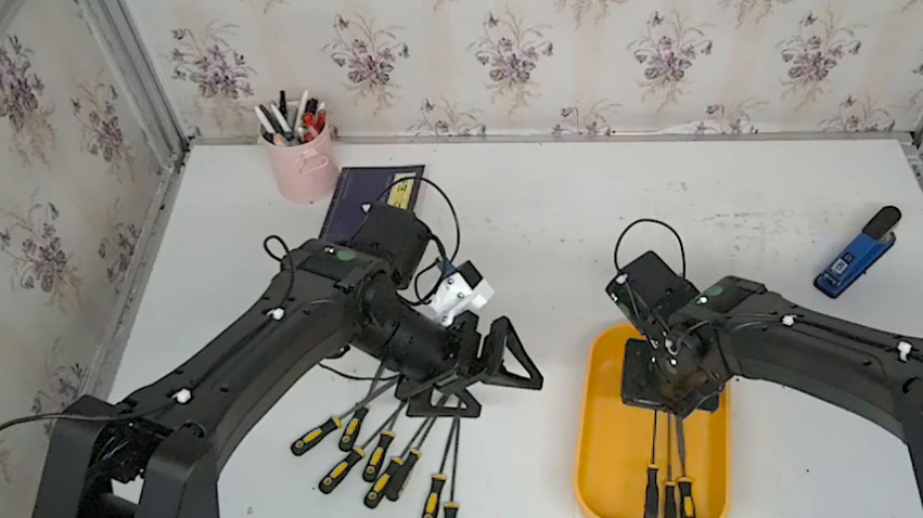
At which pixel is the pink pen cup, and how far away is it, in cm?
(298, 137), 105.2 cm
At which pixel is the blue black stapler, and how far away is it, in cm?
(876, 236), 105.7 cm
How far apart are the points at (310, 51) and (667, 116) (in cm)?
55.0
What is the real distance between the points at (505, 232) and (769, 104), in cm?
47.0
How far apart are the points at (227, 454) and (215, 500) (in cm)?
3.4
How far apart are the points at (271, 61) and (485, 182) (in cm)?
35.8
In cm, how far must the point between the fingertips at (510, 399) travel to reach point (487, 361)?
10.7
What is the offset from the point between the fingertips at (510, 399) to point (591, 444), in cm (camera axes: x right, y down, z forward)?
9.1, 8.0, 11.6
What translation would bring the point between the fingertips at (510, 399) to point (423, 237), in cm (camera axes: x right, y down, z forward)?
-8.1, -16.4, -4.8
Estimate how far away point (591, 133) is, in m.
1.274
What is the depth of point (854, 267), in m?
1.062
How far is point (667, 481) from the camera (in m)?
0.881
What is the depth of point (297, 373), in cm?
57.2
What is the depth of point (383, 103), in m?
1.223
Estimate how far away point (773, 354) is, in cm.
61.2
